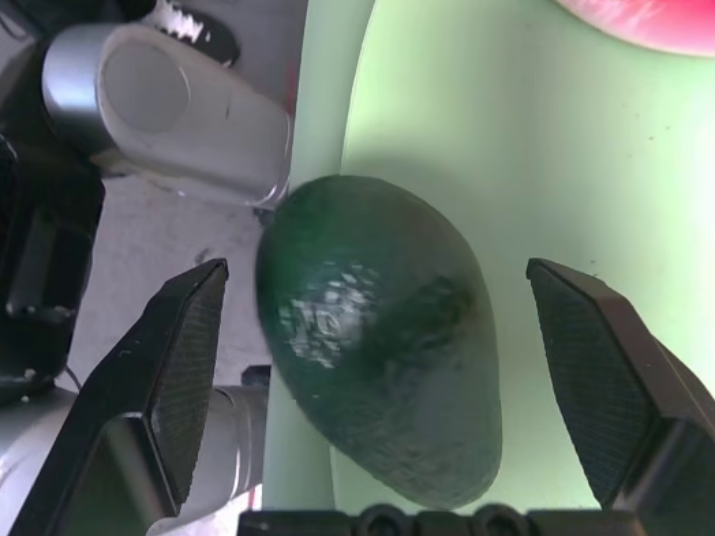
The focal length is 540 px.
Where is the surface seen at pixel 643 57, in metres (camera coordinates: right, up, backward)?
(0.085, 0.063, -0.161)

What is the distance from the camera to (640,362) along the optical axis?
0.088 metres

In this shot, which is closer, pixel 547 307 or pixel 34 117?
pixel 547 307

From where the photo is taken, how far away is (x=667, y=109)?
0.159 m

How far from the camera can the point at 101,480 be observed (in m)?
0.075

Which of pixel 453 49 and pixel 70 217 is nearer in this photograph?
pixel 453 49

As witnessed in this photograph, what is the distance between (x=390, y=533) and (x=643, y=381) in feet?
0.153

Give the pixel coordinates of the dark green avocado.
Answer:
(380,337)

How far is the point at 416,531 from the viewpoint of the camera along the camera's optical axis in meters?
0.064

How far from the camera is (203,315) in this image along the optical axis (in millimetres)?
109

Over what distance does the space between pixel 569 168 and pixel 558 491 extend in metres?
0.093

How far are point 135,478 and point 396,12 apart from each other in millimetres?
146

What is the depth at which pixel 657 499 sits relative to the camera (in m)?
0.083

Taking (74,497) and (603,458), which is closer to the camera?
(74,497)

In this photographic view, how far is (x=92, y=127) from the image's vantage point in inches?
12.17

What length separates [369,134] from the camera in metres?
0.166

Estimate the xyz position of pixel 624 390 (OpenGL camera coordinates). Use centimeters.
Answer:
(4.3, -2.0, -8.9)
